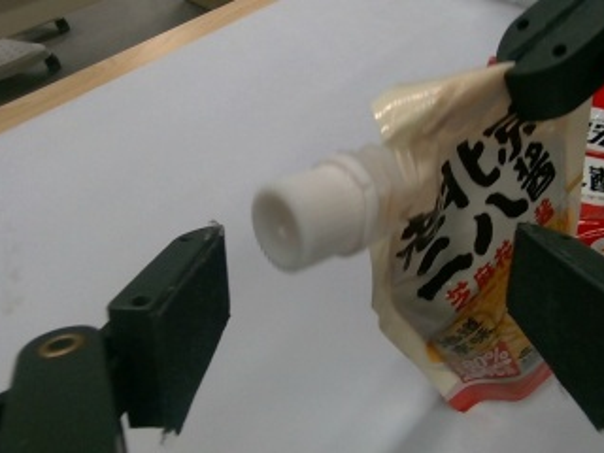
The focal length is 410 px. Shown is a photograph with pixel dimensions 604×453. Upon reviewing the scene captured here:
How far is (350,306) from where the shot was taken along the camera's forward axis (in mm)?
222

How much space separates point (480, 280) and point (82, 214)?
26.5 cm

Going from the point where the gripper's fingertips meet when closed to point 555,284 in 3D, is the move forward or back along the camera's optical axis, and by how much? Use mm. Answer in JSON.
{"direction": "back", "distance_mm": 37}

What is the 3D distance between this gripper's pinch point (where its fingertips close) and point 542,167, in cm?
6.3

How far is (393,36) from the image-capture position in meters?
0.40

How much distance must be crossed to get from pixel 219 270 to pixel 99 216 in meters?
0.23

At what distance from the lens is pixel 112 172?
0.31 metres

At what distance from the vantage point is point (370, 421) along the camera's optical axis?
0.18 meters

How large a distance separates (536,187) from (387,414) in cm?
12.1

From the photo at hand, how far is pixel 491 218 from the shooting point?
0.395 feet

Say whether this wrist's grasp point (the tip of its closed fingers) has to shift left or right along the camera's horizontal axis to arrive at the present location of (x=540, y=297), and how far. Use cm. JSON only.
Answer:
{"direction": "right", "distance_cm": 3.2}

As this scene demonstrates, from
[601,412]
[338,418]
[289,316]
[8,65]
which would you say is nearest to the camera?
[601,412]

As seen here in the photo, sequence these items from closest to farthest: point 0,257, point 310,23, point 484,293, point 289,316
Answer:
point 484,293, point 289,316, point 0,257, point 310,23

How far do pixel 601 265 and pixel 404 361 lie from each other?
14.2cm

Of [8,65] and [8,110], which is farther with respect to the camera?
[8,65]

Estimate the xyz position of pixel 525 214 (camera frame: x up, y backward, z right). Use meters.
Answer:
(0.004, -0.126, 0.072)

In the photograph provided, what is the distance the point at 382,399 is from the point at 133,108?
314 mm

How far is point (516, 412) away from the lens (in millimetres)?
179

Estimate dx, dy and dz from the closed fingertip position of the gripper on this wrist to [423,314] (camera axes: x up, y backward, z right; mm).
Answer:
(-21, -17, 23)

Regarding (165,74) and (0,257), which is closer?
(0,257)

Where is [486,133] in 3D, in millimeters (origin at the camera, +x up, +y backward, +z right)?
(24, -104, 48)

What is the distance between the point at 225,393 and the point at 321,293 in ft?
0.23

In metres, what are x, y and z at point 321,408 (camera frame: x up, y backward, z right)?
(-0.085, -0.191, 0.009)

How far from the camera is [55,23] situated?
1.88 metres

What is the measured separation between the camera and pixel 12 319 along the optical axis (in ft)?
0.80

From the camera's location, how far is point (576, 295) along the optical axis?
70 millimetres
